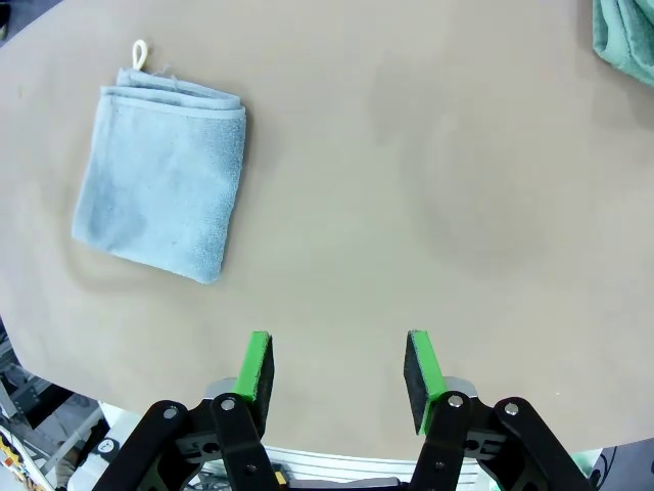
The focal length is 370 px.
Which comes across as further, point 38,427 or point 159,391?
point 38,427

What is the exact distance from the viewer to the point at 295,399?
0.39m

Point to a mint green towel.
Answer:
(628, 42)

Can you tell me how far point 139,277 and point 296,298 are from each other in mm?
191

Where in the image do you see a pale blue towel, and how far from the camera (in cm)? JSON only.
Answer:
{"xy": [165, 188], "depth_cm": 33.8}

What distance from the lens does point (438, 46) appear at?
0.25 meters

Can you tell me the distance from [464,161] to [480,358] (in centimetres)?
18.6

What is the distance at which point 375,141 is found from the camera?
288 millimetres

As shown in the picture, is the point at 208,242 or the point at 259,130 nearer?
the point at 259,130

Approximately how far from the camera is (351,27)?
10.34 inches

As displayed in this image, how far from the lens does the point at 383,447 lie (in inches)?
15.06

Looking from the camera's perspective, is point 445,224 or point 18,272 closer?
point 445,224

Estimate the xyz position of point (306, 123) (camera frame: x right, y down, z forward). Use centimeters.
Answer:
(-1.8, -10.7, 29.5)

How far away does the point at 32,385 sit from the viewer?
1.28 metres

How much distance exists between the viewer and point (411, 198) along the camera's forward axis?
0.969 ft

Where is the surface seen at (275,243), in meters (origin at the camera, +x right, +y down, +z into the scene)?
(-0.048, -0.007, 0.334)

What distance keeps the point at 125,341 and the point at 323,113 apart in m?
0.38

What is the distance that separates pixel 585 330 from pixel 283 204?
12.37 inches

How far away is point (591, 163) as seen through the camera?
0.820ft
